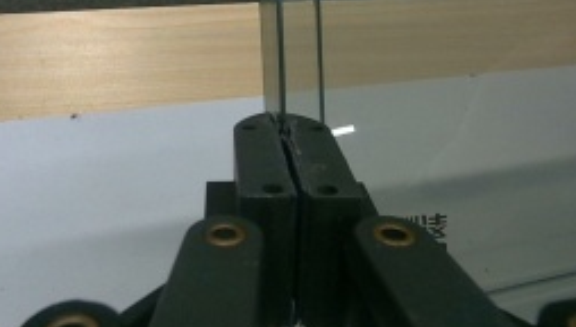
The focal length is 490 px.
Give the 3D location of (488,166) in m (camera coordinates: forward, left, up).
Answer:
(0.202, -0.078, -0.001)

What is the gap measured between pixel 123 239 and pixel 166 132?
0.051 metres

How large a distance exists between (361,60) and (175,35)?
0.139m

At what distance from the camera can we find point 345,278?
8.0 centimetres

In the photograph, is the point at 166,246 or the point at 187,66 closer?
the point at 166,246

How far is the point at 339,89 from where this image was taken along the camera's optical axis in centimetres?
17.3

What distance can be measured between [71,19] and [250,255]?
0.797 feet

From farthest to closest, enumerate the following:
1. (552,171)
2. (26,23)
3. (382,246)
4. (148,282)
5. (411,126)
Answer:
(26,23) → (552,171) → (411,126) → (148,282) → (382,246)

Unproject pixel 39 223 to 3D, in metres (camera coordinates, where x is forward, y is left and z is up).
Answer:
(0.164, 0.086, -0.021)

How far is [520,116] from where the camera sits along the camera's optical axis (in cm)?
20.5

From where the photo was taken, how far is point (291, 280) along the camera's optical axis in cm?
8.5

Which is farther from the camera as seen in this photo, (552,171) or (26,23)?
(26,23)

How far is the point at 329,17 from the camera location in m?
0.164

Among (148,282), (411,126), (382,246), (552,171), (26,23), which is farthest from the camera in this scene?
(26,23)

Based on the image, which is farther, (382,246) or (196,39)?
(196,39)

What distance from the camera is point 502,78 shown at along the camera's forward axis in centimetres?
19.8

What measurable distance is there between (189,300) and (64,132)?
0.501 feet

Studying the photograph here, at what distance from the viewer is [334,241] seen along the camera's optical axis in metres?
0.082

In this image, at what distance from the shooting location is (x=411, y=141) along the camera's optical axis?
188mm

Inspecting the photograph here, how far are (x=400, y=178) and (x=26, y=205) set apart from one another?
13.6cm

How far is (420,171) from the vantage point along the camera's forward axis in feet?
0.630

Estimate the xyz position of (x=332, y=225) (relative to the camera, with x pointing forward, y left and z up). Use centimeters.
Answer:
(8.1, -0.7, -1.0)
